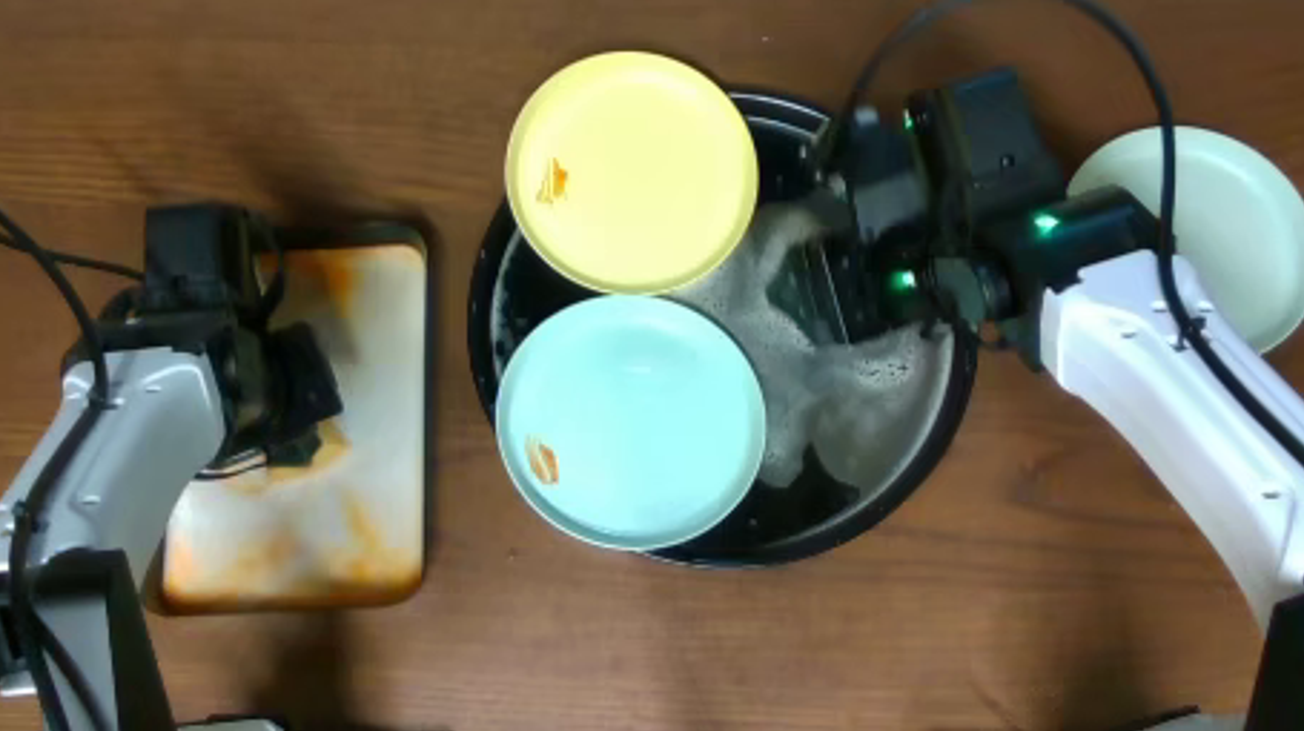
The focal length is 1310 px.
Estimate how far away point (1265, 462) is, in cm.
47.9
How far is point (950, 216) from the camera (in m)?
0.72
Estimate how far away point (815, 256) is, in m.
0.75
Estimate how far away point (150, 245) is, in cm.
71.0
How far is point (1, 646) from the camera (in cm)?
47.1
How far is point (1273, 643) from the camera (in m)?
0.44
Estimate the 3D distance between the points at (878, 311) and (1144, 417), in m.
0.23
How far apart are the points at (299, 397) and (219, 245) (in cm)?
13.3
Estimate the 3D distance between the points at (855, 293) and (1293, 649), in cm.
35.1
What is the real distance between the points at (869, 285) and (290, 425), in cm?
36.5
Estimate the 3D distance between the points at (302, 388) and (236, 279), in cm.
11.2
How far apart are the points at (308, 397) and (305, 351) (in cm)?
2.9
